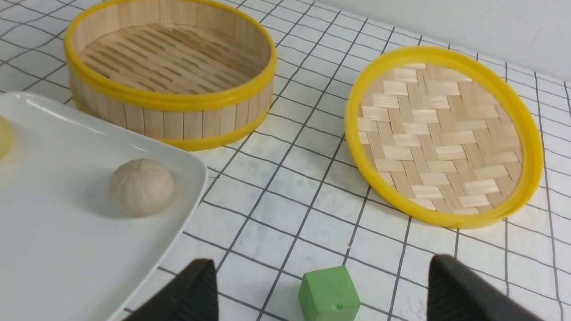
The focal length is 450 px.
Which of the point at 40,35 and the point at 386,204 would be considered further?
the point at 40,35

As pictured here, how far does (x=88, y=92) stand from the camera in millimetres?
454

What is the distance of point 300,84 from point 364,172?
0.194m

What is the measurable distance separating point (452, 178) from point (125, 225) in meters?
0.335

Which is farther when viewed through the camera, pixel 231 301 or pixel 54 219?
pixel 54 219

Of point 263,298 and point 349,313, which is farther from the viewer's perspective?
point 263,298

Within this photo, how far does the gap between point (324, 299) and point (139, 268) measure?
146mm

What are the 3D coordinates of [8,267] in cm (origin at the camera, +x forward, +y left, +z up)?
(34.7, 20.8, -8.1)

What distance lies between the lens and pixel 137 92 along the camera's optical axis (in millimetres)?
428

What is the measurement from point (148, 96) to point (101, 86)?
4.8cm

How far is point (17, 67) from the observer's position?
0.537 meters

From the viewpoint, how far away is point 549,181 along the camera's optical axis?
522 millimetres

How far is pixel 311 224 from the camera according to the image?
1.394 ft

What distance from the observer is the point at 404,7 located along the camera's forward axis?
2.488 ft

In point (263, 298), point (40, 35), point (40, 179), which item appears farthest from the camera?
point (40, 35)

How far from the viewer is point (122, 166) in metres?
0.390

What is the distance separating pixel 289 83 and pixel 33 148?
306mm

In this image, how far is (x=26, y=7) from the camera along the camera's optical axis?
0.643m

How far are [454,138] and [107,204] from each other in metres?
0.375

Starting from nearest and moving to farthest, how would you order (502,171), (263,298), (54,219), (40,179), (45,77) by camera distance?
(263,298)
(54,219)
(40,179)
(502,171)
(45,77)

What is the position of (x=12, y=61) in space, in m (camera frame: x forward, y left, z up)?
(0.546, 0.319, 0.116)

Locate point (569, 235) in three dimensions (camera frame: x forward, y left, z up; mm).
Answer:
(459, -297, -79)

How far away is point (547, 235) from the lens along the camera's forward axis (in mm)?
455
